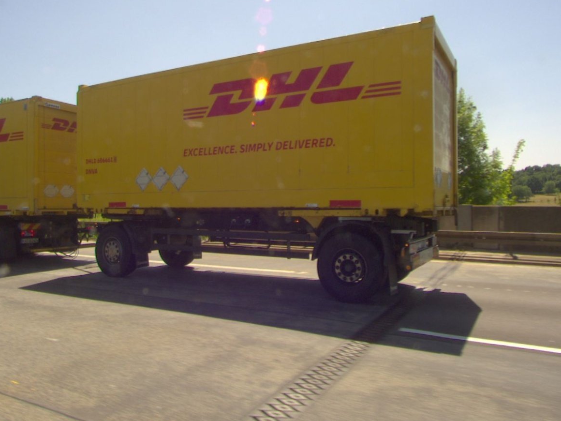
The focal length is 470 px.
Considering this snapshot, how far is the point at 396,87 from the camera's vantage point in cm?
704

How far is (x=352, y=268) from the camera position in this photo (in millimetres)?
7540

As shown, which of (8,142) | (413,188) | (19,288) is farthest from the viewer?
(8,142)

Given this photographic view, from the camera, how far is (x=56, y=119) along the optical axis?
11.2 meters

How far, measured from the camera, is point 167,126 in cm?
896

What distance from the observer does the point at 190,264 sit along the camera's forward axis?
1176 centimetres

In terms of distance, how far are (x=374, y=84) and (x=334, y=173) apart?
4.59ft

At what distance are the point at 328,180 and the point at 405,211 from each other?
1377mm

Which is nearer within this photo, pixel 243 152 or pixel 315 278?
pixel 243 152

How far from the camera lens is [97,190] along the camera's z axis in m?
9.86

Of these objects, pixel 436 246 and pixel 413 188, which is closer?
pixel 413 188

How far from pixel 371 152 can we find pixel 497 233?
765 cm

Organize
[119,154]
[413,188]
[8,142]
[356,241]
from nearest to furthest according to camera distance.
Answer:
[413,188] < [356,241] < [119,154] < [8,142]

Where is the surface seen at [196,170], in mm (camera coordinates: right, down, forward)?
(-1555, -709, 8658)

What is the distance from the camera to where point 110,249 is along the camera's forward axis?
980cm

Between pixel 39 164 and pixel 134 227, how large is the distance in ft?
10.6

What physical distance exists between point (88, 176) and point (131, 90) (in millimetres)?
2077

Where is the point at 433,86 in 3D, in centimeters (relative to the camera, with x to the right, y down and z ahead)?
(213, -167, 683)

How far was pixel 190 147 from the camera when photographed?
873cm

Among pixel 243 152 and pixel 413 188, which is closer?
pixel 413 188

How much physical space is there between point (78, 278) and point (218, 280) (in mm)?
2809

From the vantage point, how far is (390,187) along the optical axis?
7.10 metres

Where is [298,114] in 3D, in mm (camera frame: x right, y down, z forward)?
(281, -1499, 7732)
